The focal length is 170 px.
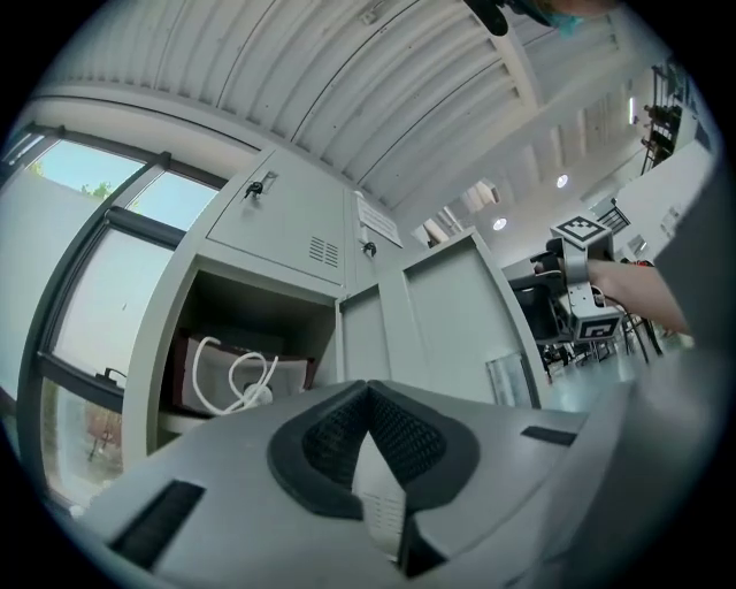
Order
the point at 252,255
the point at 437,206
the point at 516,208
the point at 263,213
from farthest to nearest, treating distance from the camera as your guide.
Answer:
the point at 516,208 → the point at 437,206 → the point at 263,213 → the point at 252,255

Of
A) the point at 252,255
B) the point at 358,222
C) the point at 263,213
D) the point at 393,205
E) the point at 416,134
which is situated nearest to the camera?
the point at 252,255

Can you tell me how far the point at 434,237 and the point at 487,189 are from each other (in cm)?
203.1

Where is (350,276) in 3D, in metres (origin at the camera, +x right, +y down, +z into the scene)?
(-0.036, -0.031, 0.374)

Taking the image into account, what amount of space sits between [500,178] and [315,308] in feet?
19.51

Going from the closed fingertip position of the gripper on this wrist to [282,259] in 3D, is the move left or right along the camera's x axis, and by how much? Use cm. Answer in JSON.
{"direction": "left", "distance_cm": 15.3}

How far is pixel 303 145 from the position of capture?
115.8 cm

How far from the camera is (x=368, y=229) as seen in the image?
538 millimetres

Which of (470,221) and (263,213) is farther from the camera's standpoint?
(470,221)

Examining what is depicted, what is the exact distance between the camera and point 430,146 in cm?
124.3

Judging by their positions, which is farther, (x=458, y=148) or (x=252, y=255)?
(x=458, y=148)

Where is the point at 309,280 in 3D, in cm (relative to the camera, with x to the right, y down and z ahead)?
(-10.1, -1.9, 29.8)

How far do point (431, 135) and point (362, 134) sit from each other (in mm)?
599

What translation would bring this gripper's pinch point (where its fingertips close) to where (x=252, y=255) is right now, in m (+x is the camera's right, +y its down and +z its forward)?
(-0.188, -0.108, 0.132)

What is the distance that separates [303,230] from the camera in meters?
0.34

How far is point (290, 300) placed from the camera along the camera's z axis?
0.30 m

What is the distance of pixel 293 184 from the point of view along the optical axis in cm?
38.8

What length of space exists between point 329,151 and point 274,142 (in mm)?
467

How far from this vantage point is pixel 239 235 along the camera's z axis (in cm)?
23.9

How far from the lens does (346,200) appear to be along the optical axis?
53.0 centimetres

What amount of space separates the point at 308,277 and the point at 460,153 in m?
1.83

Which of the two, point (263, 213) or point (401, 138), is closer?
point (263, 213)

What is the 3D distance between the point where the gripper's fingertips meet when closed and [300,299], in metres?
0.23

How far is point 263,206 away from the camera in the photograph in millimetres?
296

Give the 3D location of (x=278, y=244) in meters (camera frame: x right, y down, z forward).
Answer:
(-0.157, -0.083, 0.285)

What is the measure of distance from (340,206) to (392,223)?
0.29 meters
